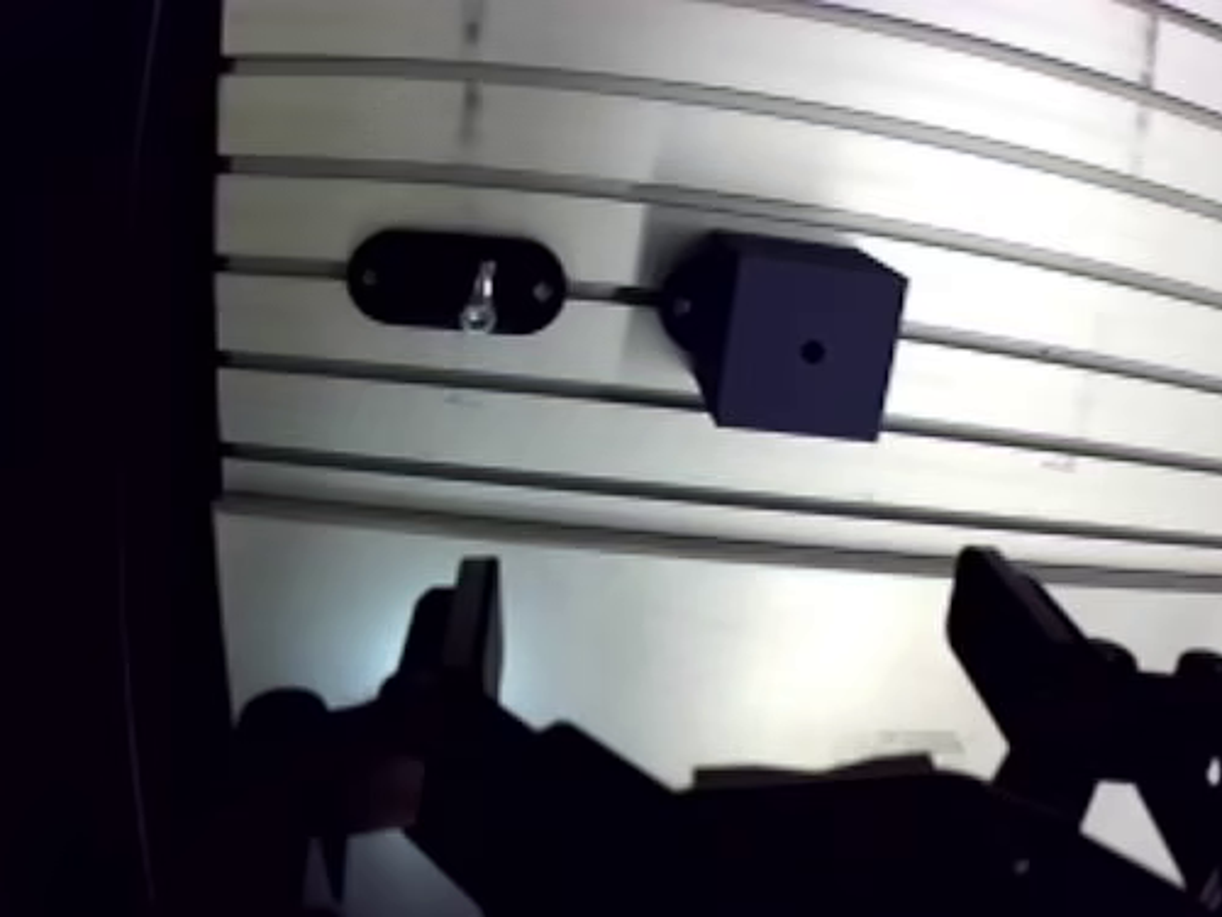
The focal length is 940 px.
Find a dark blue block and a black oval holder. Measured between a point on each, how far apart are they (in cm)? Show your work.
Dark blue block: at (757, 367), depth: about 38.4 cm
Black oval holder: at (406, 276), depth: about 42.8 cm
Difference across the image: about 16.1 cm
Depth difference = 42.8 - 38.4 = 4.4 cm
Distance = sqrt(difference across the image^2 + depth difference^2) = sqrt(16.1^2 + 4.4^2) = 16.7 cm
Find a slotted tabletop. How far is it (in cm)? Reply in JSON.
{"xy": [1147, 415], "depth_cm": 46.3}
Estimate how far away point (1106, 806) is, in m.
0.56
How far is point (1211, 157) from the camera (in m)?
0.40
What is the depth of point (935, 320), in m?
0.45
